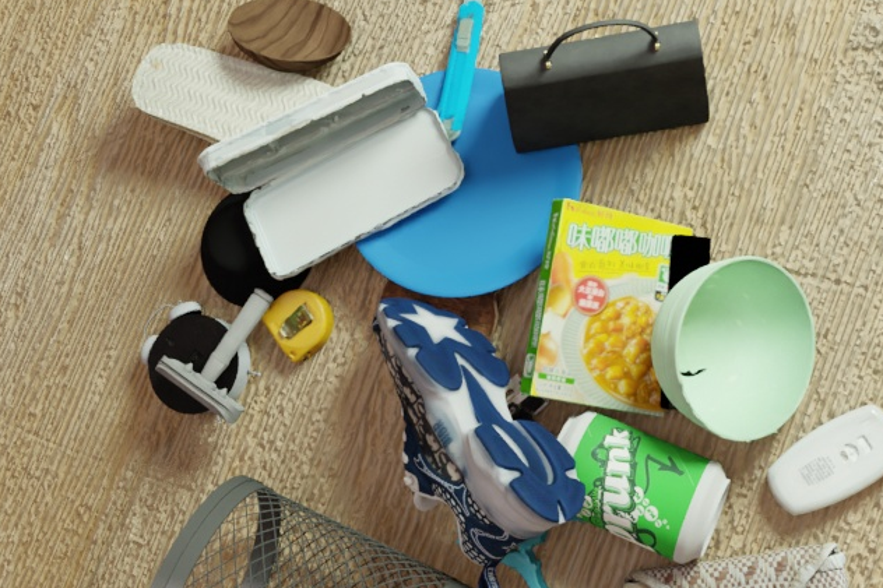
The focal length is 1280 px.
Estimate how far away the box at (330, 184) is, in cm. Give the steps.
Edge pixels: (244, 219), (440, 121)
Physical size across the line of sight ≈ 19.5 cm
Size in pixels = sqrt((440 - 244)^2 + (219 - 121)^2) = 219 px
Depth = focal length * physical size / size in pixels = 1280 * 19.5 / 219 = 114.0 cm
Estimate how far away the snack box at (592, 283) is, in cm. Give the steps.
Edge pixels: (623, 211), (590, 406)
Physical size across the line of sight ≈ 16.9 cm
Size in pixels = sqrt((623 - 590)^2 + (406 - 211)^2) = 198 px
Depth = focal length * physical size / size in pixels = 1280 * 16.9 / 198 = 109.3 cm
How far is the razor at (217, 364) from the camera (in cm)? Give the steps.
Edge pixels: (261, 290), (225, 423)
Physical size across the line of sight ≈ 12.8 cm
Size in pixels = sqrt((261 - 225)^2 + (423 - 290)^2) = 138 px
Depth = focal length * physical size / size in pixels = 1280 * 12.8 / 138 = 118.7 cm
